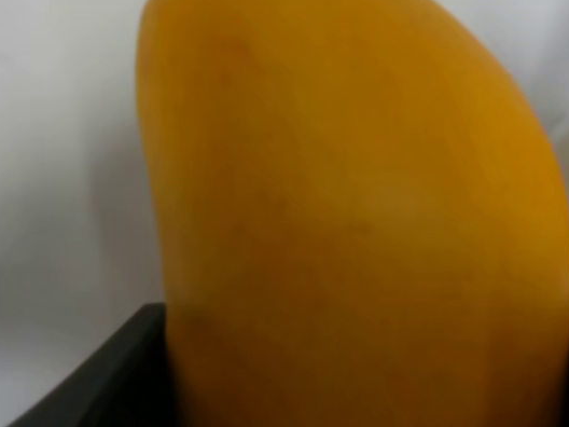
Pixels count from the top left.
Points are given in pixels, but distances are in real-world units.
**Measure the spot at pixel (107, 14) to the spot at pixel (9, 316), straight line.**
Approx. 74 millimetres

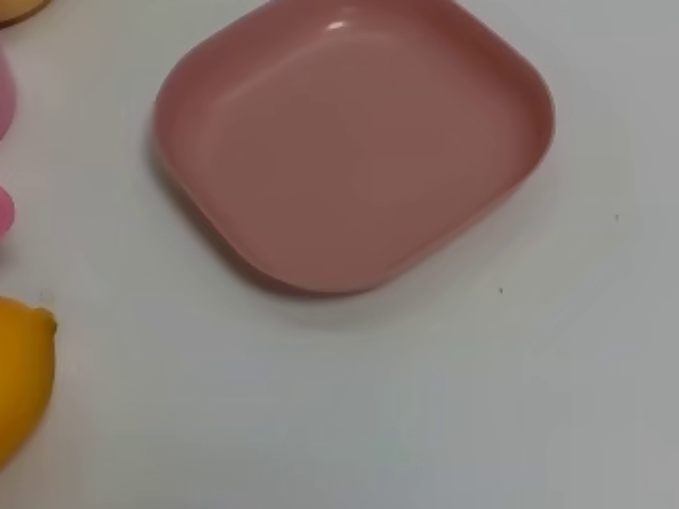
**Measure the pink plate located at (355, 122) to the spot at pixel (525, 260), straight line.**
Approx. 91 millimetres

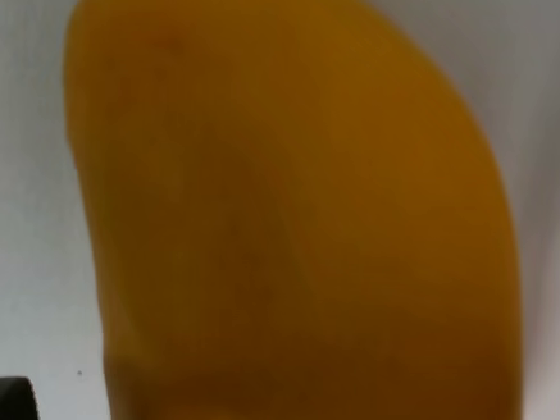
**Measure the spot at pixel (558, 135) to the spot at pixel (499, 64), straight line.**
Approx. 19 millimetres

